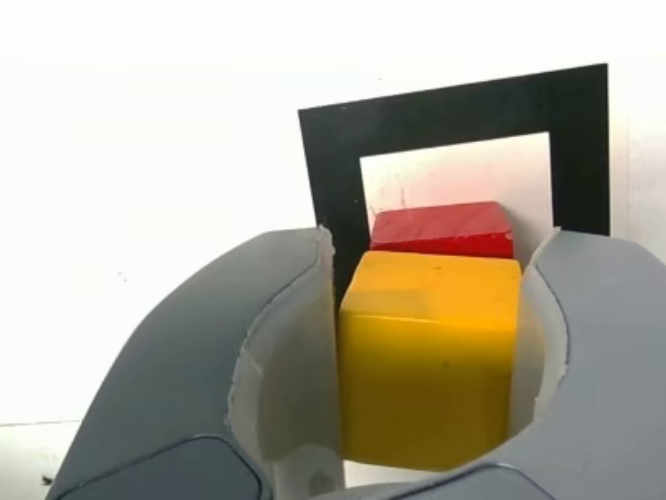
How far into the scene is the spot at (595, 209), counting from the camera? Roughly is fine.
The spot at (595, 209) appears at a camera distance of 21 centimetres.
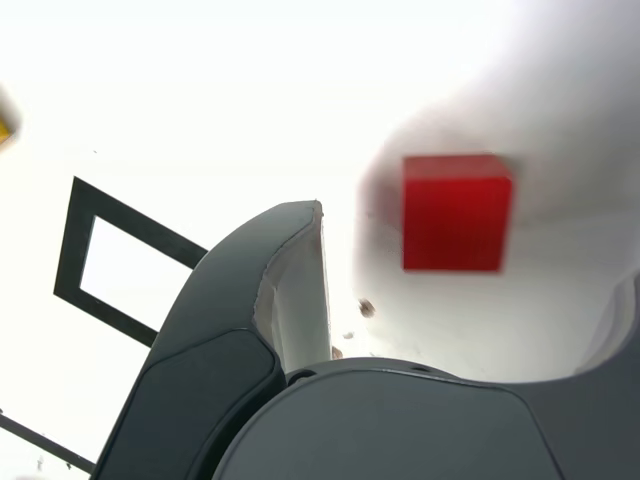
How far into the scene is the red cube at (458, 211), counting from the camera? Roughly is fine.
The red cube at (458, 211) appears at a camera distance of 15 centimetres.
